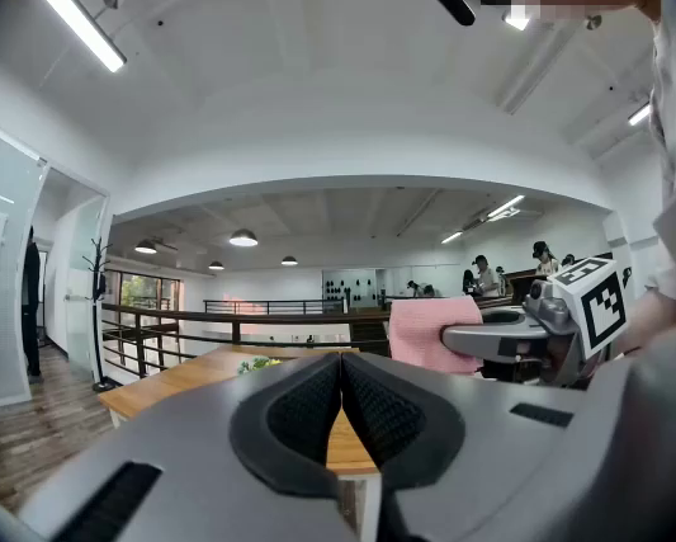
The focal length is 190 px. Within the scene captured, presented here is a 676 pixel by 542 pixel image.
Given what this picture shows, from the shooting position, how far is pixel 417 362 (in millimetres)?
187

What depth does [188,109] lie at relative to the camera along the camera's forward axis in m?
1.69

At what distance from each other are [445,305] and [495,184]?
214.2 centimetres

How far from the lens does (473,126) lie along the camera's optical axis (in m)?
1.55

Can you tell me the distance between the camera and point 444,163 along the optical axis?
1489mm

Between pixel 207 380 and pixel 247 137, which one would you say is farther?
pixel 247 137

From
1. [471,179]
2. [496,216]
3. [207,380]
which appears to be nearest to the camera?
[207,380]

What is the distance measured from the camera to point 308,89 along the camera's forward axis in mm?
1632

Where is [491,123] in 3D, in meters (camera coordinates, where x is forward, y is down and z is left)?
(1.558, -1.756, -1.866)

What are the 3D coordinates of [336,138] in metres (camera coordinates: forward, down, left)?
(1.544, -1.222, 0.013)

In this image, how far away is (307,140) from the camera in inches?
60.99

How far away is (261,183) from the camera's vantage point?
1514 mm

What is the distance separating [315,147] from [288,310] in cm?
627.2

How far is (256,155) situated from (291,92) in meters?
0.98

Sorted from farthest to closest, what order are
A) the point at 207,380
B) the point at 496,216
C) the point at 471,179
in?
the point at 496,216
the point at 471,179
the point at 207,380

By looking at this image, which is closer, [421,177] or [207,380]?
[207,380]

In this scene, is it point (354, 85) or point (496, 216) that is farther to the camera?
point (496, 216)

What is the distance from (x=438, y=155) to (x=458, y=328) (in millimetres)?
1937

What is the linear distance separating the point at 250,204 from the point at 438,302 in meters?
5.19

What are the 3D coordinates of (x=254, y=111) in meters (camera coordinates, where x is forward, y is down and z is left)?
(1.624, -1.763, 0.938)

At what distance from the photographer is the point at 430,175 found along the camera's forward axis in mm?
1472

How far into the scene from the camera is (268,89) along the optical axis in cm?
165.4

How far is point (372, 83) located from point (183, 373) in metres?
3.04
